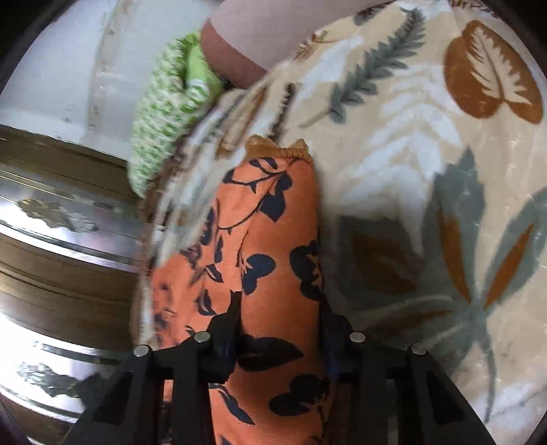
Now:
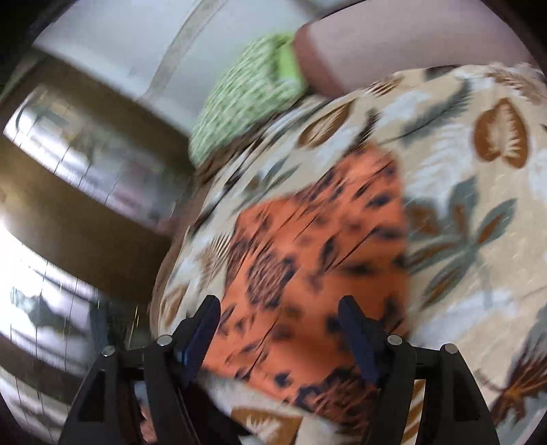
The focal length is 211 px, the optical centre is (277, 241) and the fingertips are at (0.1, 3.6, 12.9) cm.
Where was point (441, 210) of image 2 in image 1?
[414, 236]
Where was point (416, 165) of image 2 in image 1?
[359, 151]
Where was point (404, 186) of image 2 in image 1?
[341, 197]
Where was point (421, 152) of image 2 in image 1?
[363, 126]
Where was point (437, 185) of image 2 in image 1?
[401, 181]
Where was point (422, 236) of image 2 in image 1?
[381, 297]
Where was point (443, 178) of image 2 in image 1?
[410, 166]
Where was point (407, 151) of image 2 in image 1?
[340, 131]
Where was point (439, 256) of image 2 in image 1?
[412, 335]
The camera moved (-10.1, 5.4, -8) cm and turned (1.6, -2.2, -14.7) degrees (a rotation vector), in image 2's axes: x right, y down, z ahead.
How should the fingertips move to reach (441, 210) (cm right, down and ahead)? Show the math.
Same point in image 1: (414, 236)
Lens distortion: too large to triangulate
Depth by eye ≈ 17.6 cm
Right of the camera ≈ 17.8 cm
Down from the camera ≈ -3.3 cm
From the fingertips = (right, down, depth) - fingertips = (17.8, -3.3, 17.6) - (0.1, 3.6, 12.9) = (17.7, -6.9, 4.7) cm
Would closing now pinch that exact spot? no
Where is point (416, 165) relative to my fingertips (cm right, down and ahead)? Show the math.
Same point in image 1: (359, 151)
Lens distortion: too large to triangulate
Depth by eye ≈ 21.7 cm
Right of the camera ≈ 18.1 cm
Down from the camera ≈ -9.8 cm
From the fingertips = (right, down, depth) - fingertips = (18.1, -9.8, 21.7) - (0.1, 3.6, 12.9) = (18.0, -13.4, 8.8) cm
Would closing now pinch that exact spot? no
